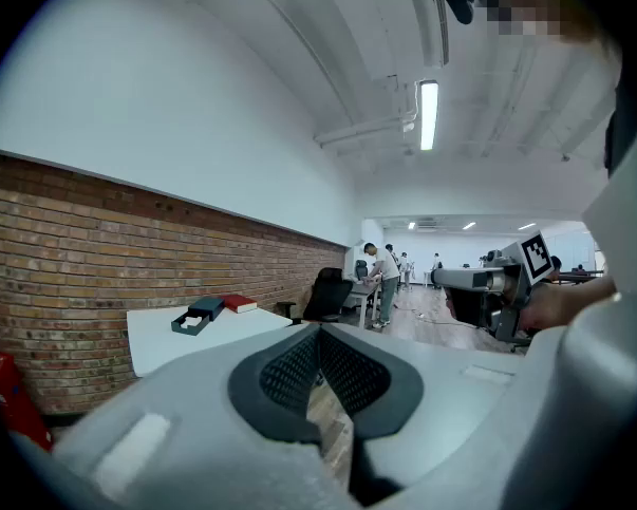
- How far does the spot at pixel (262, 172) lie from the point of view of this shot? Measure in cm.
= 122.7
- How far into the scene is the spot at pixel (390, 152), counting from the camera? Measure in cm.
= 256.4
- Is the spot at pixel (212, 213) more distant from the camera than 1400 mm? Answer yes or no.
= No
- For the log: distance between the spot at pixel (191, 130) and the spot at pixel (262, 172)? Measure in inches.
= 25.4
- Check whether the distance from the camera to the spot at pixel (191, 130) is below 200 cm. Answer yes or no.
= Yes
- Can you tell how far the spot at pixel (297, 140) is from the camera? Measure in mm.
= 1594
